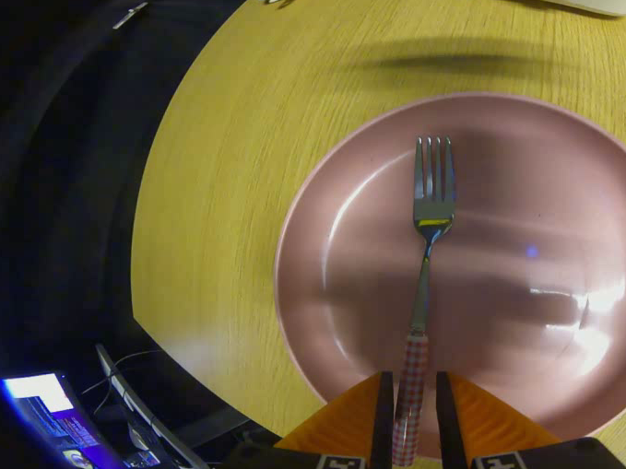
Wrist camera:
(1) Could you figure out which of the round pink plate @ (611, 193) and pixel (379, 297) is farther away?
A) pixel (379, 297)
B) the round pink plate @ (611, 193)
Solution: A
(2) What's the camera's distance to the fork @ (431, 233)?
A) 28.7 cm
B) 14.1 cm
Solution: B
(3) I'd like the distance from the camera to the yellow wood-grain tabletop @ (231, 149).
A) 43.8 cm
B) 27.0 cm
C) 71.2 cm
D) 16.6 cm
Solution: B
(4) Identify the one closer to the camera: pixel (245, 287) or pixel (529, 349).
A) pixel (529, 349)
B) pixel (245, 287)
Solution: A
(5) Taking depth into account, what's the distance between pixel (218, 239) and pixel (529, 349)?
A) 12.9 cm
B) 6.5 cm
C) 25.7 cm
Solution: C
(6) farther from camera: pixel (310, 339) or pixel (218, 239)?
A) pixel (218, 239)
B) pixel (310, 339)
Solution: A
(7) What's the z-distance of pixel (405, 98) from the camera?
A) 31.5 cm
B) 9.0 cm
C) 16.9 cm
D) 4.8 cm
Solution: C
